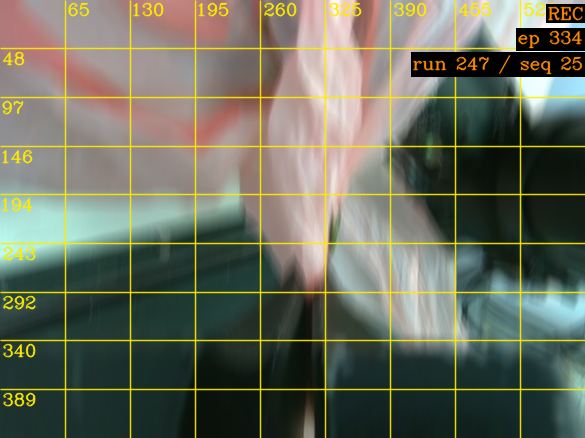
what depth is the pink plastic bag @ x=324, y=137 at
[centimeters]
10.7 cm
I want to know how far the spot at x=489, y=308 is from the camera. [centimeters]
80.8 cm
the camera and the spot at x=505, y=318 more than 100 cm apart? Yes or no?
no
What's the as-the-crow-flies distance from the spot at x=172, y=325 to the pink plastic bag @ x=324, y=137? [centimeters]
22.0 cm
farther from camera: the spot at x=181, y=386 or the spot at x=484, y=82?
the spot at x=484, y=82
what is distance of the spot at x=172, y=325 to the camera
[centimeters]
28.2 cm
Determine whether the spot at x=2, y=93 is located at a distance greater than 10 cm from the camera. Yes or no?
yes
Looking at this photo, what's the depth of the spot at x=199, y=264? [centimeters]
28.5 cm
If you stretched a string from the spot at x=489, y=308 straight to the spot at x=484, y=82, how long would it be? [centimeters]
79.0 cm
